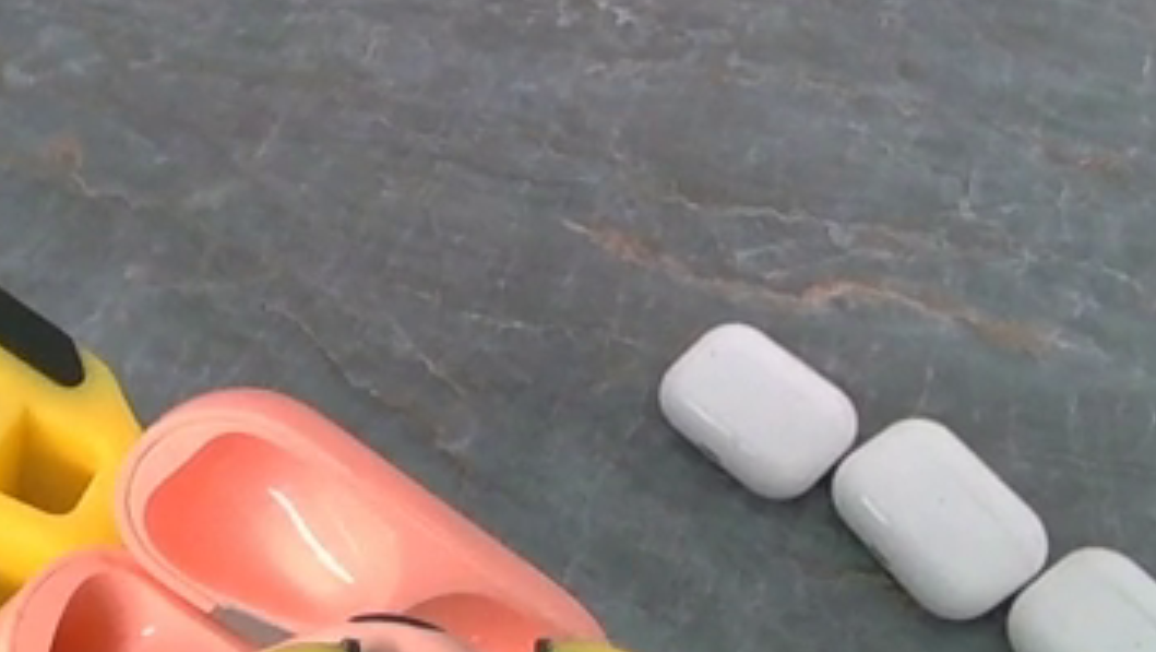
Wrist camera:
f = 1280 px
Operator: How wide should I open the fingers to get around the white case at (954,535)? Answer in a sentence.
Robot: The true width of the white case at (954,535) is 5.7cm.
